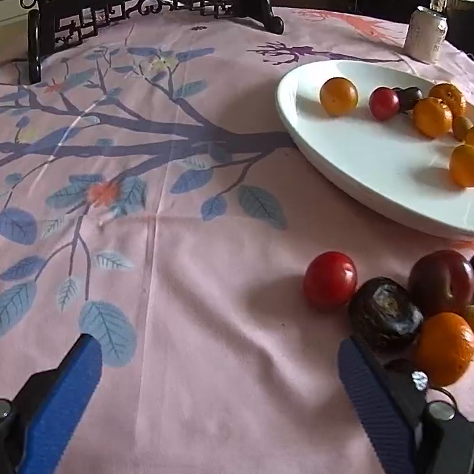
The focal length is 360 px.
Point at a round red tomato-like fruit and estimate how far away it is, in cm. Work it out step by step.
Position in the image: (329, 280)
Edge pixels: (330, 251), (330, 309)
Span in pixels = 309 − 251 = 58 px
Real span ≈ 3.0 cm
Depth = focal length × real span / span in pixels = 360 × 3.0 / 58 = 18.6 cm
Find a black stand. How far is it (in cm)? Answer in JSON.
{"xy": [61, 23], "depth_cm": 41.9}
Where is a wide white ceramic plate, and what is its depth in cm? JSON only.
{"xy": [385, 165], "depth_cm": 26.5}
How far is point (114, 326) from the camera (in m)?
0.18
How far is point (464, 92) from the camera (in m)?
0.39
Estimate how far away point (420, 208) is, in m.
0.23
